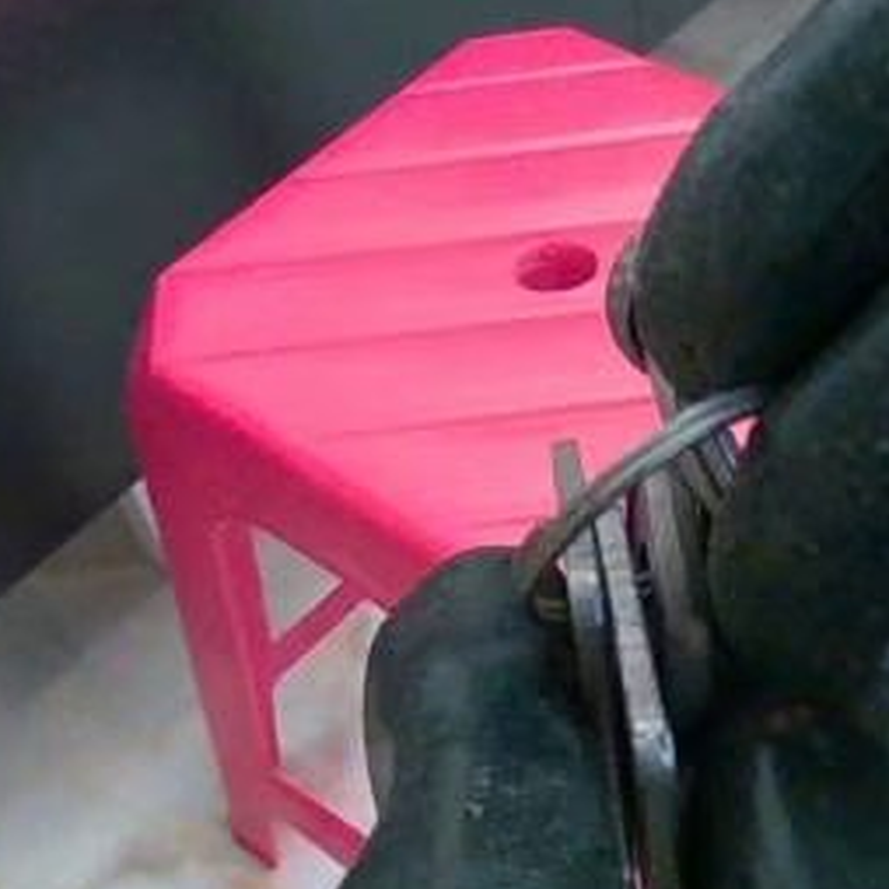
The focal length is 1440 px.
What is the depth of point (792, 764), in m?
0.071
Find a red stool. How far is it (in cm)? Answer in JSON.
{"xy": [365, 362], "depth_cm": 52.8}
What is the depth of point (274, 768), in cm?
79.9
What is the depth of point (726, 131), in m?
0.074
